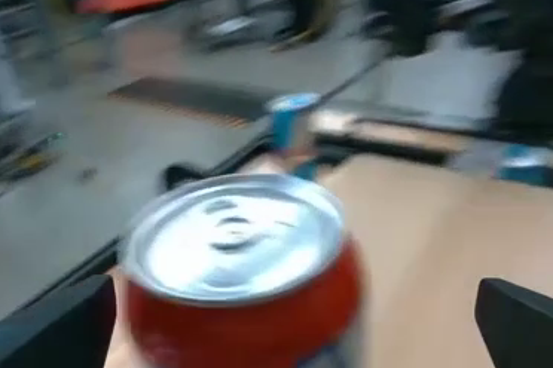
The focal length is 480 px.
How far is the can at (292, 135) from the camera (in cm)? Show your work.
True size ≈ 4.7 cm
Endpoints: (272, 134), (312, 136)
Size in the image = √((312 - 272)² + (136 - 134)²) = 40 px
Distance = focal length · true size / size in the image = 480 · 4.7 / 40 = 56.4 cm
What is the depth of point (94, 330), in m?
0.10
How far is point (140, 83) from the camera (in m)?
4.04
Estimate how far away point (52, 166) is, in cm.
290.0
